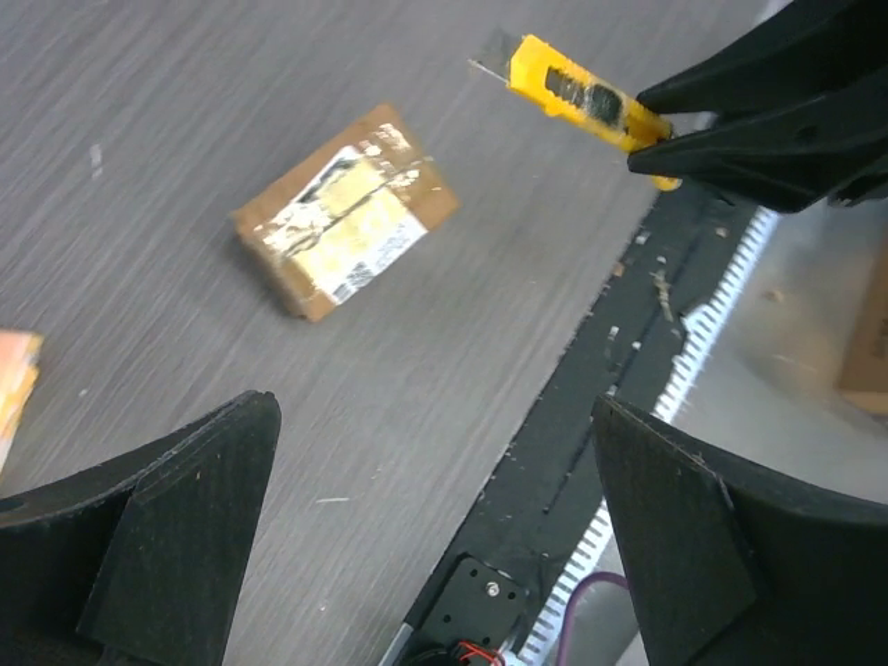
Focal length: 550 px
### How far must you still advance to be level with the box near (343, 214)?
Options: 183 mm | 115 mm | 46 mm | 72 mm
183 mm

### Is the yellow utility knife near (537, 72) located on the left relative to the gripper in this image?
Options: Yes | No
No

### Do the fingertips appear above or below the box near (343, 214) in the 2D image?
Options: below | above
below

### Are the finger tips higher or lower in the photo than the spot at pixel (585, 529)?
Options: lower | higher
higher

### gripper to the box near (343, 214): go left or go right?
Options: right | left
left

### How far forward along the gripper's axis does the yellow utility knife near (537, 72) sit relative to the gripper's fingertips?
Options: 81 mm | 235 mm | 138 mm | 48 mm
138 mm

